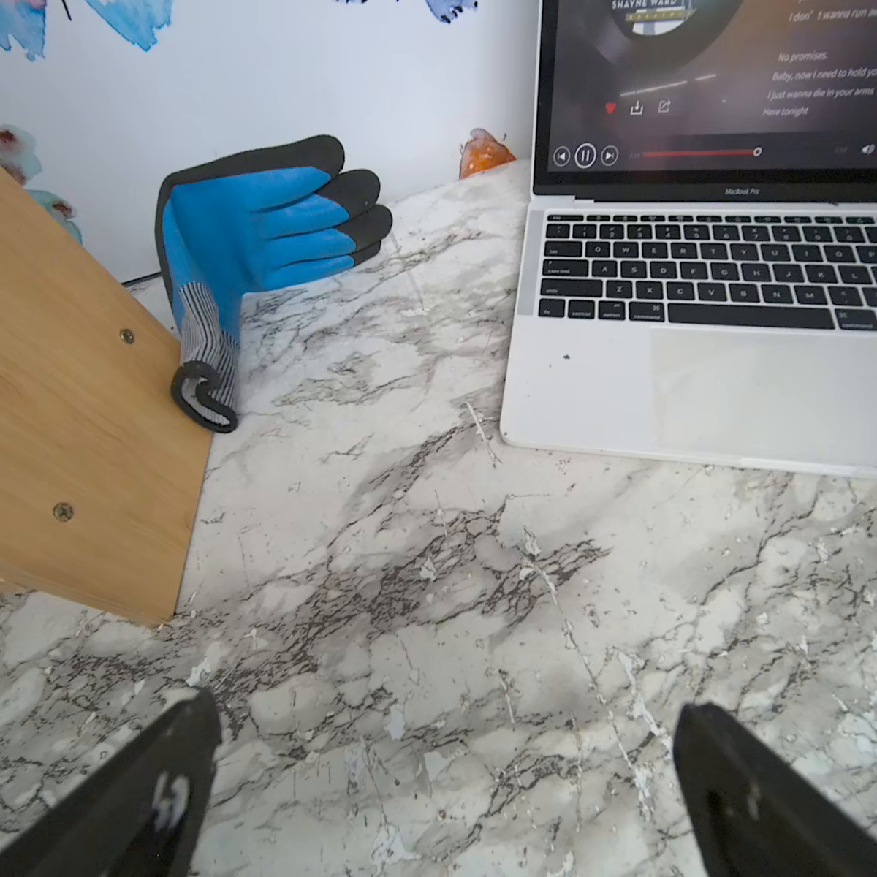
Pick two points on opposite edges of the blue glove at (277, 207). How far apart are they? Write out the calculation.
Actual span ≈ 15.0 cm
Opposite edges: (178, 329), (334, 138)
Apparent span = √((334 − 178)² + (329 − 138)²) = 247 px
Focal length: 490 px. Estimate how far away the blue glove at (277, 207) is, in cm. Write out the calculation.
Depth = focal length × actual span / apparent span = 490 × 15.0 / 247 = 29.8 cm
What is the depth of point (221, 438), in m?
0.313
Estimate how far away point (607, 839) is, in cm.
19.0
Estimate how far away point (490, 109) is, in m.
0.411
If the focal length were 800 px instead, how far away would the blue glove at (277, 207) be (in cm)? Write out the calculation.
Depth = focal length × actual span / apparent span = 800 × 15.0 / 247 = 48.6 cm
